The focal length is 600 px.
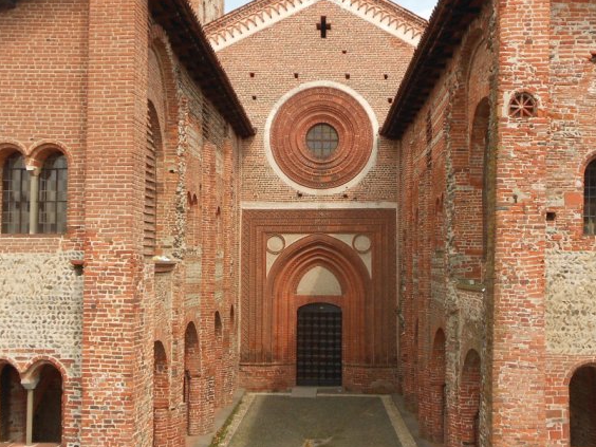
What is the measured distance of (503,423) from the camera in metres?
7.72

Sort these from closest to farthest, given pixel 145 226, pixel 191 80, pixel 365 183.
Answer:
1. pixel 145 226
2. pixel 191 80
3. pixel 365 183

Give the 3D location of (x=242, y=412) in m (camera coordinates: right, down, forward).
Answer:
(-1.54, 5.27, 16.79)

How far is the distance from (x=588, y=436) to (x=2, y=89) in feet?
35.5

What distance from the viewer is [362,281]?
19.4m

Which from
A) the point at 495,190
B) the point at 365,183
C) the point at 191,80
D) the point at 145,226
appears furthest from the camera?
the point at 365,183

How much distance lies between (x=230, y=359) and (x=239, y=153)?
6452 millimetres

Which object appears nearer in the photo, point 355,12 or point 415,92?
point 415,92

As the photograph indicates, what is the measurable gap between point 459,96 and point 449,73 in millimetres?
832

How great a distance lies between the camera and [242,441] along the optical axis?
14079 millimetres

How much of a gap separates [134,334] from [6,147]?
3377 mm

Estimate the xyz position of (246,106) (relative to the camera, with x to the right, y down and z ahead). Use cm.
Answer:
(-168, -386, 1977)

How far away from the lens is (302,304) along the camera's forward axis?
780 inches

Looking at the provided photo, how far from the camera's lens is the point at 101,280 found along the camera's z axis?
324 inches

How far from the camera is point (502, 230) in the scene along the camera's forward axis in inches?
309

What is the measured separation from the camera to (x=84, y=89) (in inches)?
341

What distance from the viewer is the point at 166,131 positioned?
1126 centimetres

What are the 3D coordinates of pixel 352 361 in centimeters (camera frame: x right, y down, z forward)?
(176, 447, 1931)

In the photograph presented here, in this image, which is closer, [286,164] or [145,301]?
[145,301]

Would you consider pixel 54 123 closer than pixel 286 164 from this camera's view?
Yes

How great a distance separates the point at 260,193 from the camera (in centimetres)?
1963

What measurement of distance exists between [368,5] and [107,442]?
52.5ft

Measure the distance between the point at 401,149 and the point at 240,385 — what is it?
916 centimetres
